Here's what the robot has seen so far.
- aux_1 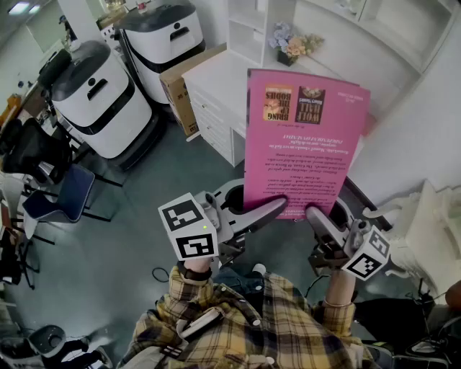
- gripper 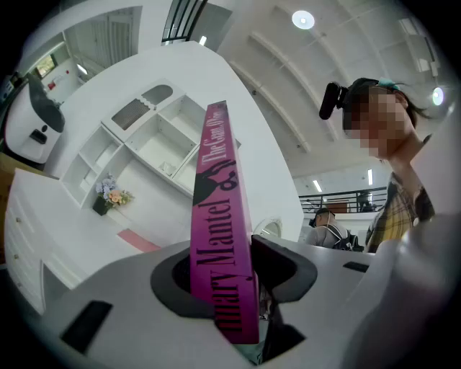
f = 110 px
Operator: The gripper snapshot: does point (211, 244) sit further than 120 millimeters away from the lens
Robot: no
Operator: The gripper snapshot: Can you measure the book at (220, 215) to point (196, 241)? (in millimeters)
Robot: 26
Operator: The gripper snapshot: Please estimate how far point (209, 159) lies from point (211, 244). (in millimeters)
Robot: 74
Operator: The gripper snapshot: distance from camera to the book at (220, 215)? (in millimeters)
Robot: 77
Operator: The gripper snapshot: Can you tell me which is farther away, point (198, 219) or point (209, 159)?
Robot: point (209, 159)
